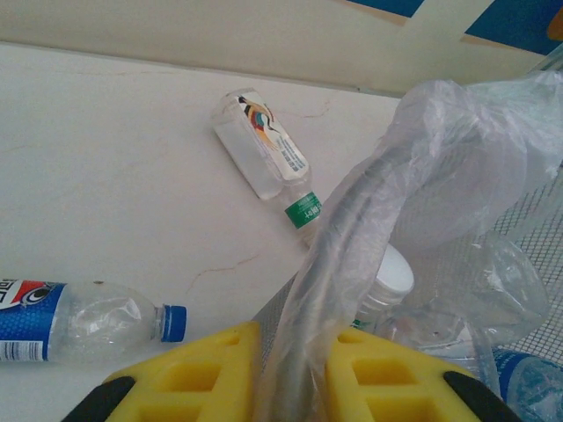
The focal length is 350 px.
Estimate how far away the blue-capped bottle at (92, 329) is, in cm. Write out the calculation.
Actual size: about 6.2 cm
Edges: (92, 362), (94, 281)
Size in pixels = sqrt((94 - 92)^2 + (362 - 281)^2) = 81 px
Distance = focal length * actual size / size in pixels = 350 * 6.2 / 81 = 26.8 cm
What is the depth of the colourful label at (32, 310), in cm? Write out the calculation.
Actual size: about 5.5 cm
Edges: (32, 281), (32, 360)
Size in pixels = 360 - 281 = 79 px
Distance = focal length * actual size / size in pixels = 350 * 5.5 / 79 = 24.4 cm
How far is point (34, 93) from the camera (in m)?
0.374
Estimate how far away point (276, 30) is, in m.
0.492
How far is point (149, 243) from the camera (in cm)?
34.9
